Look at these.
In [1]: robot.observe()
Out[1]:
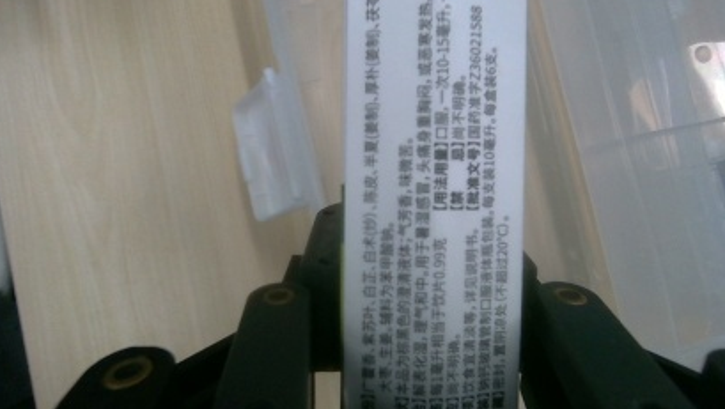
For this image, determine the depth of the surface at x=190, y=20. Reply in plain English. Close to 0.277 m.
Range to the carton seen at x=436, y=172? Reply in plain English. Somewhere near 0.065 m.
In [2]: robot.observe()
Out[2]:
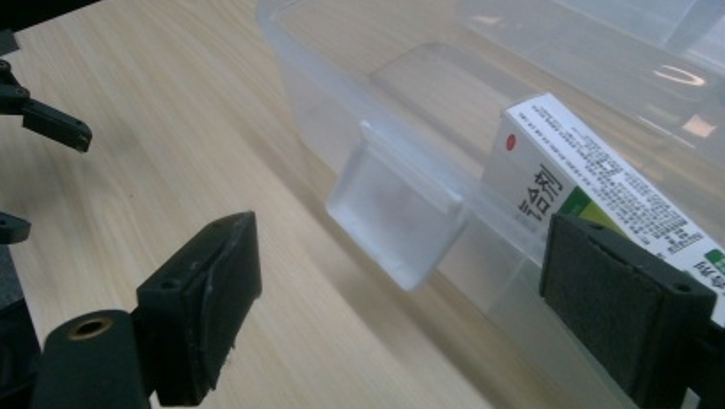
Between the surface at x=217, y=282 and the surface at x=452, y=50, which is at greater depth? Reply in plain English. I'd go with the surface at x=452, y=50.
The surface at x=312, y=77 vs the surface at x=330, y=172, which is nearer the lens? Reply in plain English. The surface at x=312, y=77 sits closer.
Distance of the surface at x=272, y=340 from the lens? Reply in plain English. That's 0.227 m.
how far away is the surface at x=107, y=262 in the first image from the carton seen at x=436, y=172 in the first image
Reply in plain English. Straight line: 0.278 m.
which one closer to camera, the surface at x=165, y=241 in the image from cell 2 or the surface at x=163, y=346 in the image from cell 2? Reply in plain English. The surface at x=163, y=346 in the image from cell 2 is closer to the camera.
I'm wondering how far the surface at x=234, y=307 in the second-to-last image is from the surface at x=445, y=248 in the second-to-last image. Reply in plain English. I get 0.236 m.
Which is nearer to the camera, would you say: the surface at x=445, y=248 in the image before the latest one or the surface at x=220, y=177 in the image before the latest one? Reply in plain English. The surface at x=445, y=248 in the image before the latest one is nearer the lens.
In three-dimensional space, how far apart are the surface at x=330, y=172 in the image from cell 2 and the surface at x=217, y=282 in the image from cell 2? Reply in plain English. Best guess: 0.223 m.
